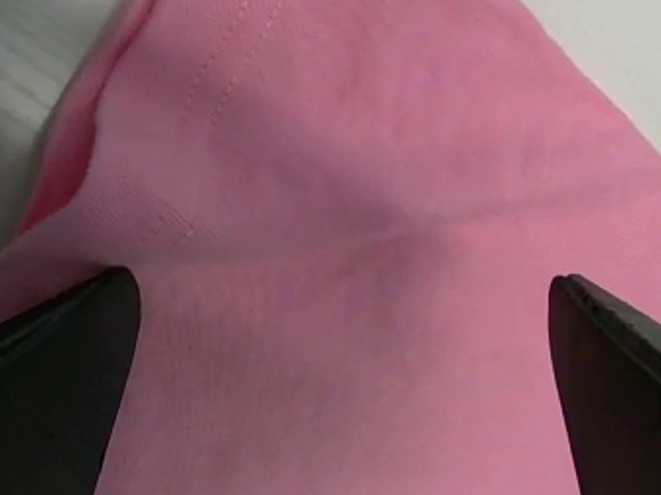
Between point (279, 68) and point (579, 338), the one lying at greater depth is point (279, 68).
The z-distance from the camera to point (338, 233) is 17.6 centimetres.
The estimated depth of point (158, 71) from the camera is 14.6 centimetres.
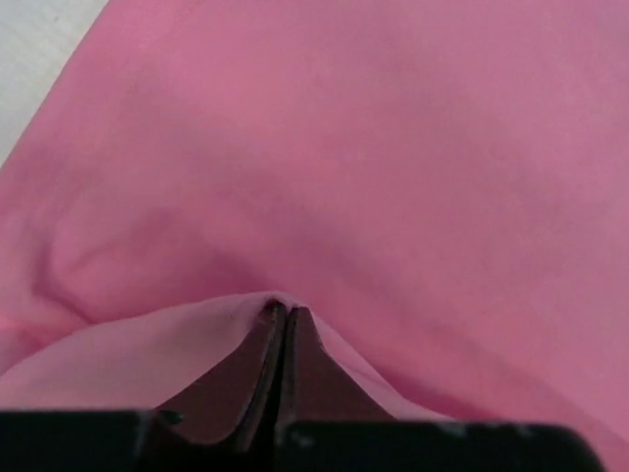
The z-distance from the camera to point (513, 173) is 21.1 centimetres.
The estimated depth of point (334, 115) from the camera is 19.6 centimetres.
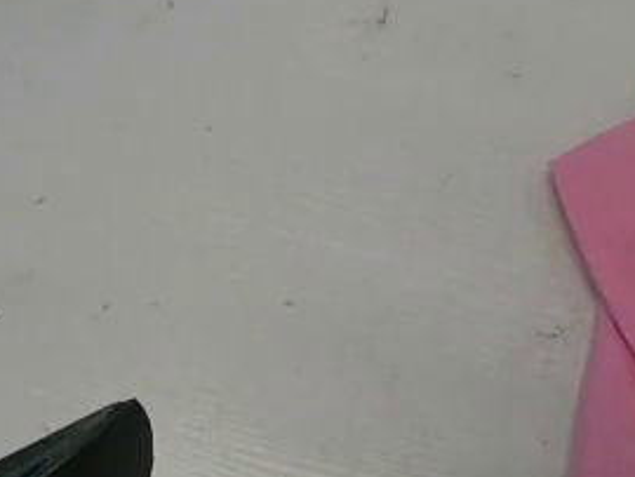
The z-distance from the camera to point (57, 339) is 36.8 centimetres.
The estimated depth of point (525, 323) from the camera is 36.3 centimetres.
